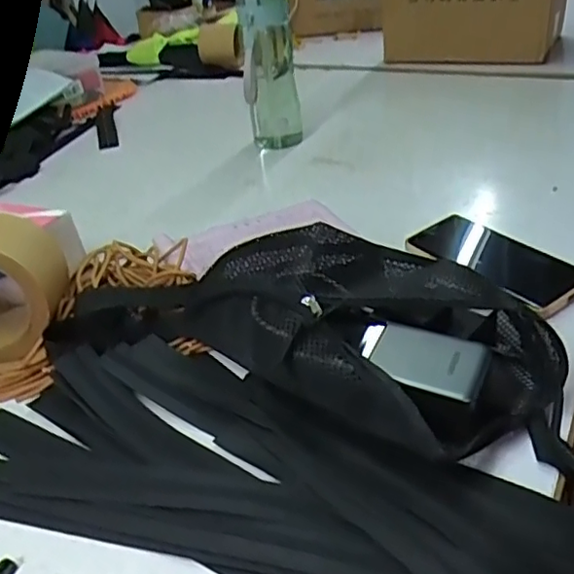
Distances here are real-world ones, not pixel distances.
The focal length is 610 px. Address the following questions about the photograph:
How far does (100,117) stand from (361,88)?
0.458m

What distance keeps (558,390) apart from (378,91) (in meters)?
0.807

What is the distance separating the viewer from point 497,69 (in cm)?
103.6

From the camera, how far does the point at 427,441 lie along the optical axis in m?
0.357

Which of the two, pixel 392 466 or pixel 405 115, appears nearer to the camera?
pixel 392 466

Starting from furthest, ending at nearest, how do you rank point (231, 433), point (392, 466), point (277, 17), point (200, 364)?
point (277, 17) > point (200, 364) > point (231, 433) > point (392, 466)

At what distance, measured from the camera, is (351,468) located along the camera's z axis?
37.8 centimetres

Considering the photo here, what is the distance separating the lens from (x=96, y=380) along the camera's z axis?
17.98 inches

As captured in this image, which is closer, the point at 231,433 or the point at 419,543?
the point at 419,543

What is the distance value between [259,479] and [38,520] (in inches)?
5.49

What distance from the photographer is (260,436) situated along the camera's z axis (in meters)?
0.412

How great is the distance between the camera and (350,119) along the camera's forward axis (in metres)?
1.091

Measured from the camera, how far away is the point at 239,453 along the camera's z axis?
405mm

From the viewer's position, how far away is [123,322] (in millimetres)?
499

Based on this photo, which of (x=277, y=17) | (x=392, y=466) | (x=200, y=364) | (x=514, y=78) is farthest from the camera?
(x=514, y=78)

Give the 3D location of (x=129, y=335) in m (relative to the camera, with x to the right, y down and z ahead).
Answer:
(-0.126, 0.039, 0.490)

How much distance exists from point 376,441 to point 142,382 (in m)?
0.182

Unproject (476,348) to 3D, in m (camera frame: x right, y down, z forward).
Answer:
(0.125, 0.041, 0.395)

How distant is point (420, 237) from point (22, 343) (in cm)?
37.2

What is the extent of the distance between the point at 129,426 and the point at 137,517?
78 millimetres

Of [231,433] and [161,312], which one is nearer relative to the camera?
[231,433]

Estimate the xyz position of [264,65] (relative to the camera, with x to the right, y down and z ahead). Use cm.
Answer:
(-2.9, -28.2, 77.7)

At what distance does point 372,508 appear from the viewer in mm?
352
